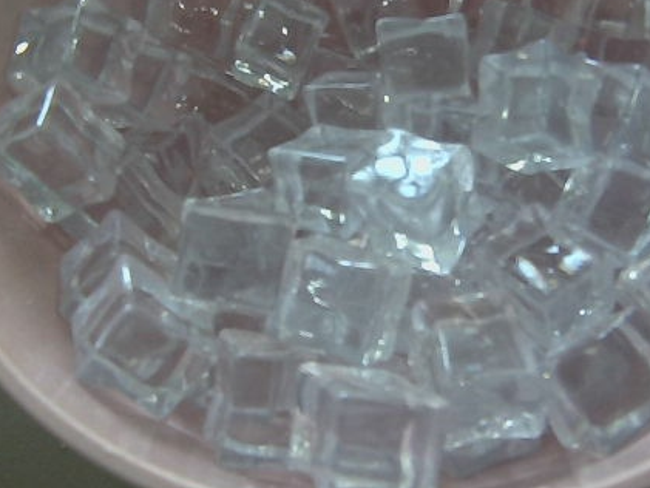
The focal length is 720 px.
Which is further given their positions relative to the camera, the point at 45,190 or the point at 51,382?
the point at 45,190

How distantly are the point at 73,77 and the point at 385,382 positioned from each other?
0.108 meters

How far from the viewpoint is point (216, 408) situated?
154mm

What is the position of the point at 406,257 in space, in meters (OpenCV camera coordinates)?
(0.019, 0.003, 0.162)

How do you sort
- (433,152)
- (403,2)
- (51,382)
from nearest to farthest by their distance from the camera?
(51,382) < (433,152) < (403,2)

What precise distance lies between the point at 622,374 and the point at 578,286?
0.022m

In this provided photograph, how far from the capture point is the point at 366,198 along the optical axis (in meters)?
0.165

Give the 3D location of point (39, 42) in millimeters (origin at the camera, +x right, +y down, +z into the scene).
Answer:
(-72, -51, 182)

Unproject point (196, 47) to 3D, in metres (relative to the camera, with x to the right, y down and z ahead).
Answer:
(-0.038, -0.058, 0.213)

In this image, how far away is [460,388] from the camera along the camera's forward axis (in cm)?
14.1

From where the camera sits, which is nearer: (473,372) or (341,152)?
(473,372)

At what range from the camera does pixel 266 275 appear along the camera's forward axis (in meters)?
0.159

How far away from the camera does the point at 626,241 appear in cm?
15.8

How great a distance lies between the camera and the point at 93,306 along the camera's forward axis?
159 mm

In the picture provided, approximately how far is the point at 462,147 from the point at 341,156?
2.8 centimetres

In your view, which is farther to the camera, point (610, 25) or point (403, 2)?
point (403, 2)

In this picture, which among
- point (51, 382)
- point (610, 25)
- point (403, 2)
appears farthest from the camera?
point (403, 2)

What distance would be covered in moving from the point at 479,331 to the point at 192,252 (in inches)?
2.53

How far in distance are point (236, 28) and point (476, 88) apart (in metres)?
0.078

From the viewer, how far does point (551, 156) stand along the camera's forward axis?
0.168 metres

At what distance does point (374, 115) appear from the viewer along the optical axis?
18.5 cm

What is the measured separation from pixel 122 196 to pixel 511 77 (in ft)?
0.332

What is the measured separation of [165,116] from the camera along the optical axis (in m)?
0.204
